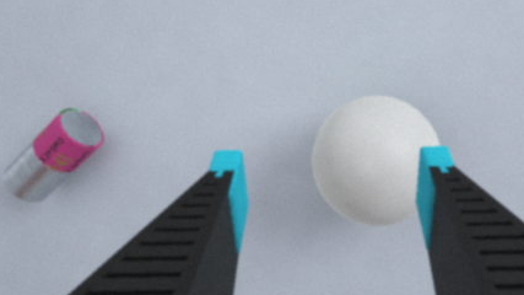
L/R offset from the gripper to the ball	Right 0.020 meters
fingertip distance (the battery)	0.276 meters
the ball axial distance ahead of gripper	0.099 meters
axial distance tip to the point at (371, 33)	0.185 meters
